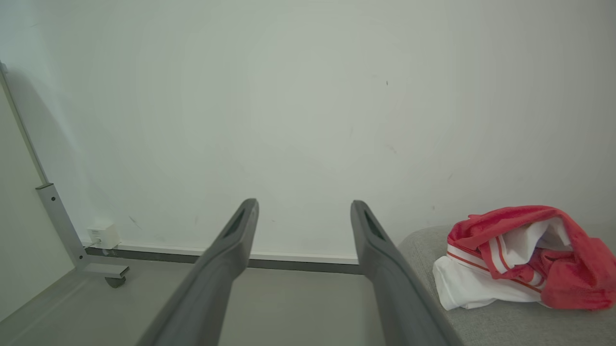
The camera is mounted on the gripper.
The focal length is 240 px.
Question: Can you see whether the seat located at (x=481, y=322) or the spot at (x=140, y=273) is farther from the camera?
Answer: the spot at (x=140, y=273)

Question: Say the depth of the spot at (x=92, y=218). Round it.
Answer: 88 cm

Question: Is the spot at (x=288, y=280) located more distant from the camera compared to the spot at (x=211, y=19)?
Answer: yes

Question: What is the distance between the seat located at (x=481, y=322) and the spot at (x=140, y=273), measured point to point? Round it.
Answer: 102 cm

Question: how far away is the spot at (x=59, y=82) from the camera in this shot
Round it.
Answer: 69 cm

